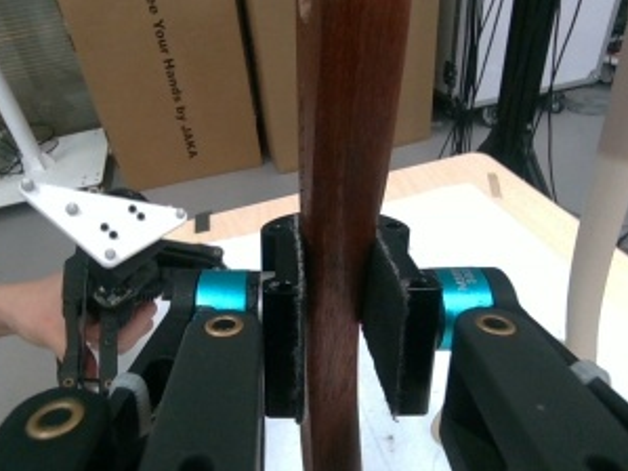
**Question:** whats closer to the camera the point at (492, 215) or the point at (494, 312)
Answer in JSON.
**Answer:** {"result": "point at (494, 312)"}

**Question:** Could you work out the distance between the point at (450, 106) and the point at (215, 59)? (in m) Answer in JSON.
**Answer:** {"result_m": 1.09}

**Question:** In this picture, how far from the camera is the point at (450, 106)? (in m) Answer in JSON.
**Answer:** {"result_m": 2.16}

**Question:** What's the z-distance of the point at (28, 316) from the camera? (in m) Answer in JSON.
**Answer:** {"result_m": 0.32}

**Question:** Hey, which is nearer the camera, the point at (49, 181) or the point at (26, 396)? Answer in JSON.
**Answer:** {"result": "point at (26, 396)"}

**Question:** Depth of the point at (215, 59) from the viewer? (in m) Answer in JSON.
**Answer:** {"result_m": 1.77}

